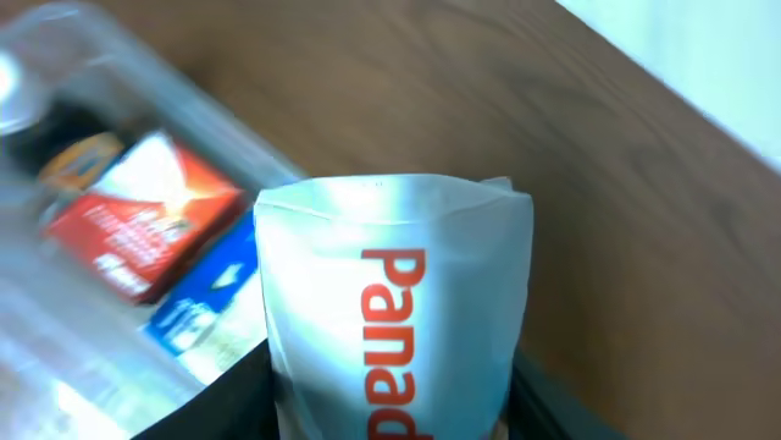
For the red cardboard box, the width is 86 mm.
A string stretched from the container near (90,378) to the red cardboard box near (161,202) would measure 118 mm.
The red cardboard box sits 234 mm from the camera.
